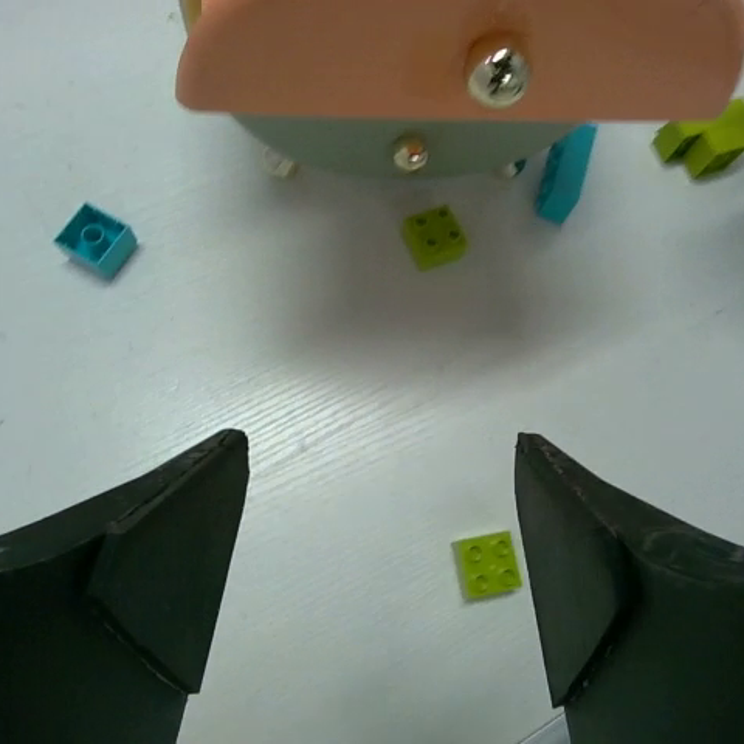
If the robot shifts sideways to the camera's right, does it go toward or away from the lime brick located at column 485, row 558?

toward

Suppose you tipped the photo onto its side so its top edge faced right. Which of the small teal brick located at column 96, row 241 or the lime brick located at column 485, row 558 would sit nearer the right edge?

the small teal brick

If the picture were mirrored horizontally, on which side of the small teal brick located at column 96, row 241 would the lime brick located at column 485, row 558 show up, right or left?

left

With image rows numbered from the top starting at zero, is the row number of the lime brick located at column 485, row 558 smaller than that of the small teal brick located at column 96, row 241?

no

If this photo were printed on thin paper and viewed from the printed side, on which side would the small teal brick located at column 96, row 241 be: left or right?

left

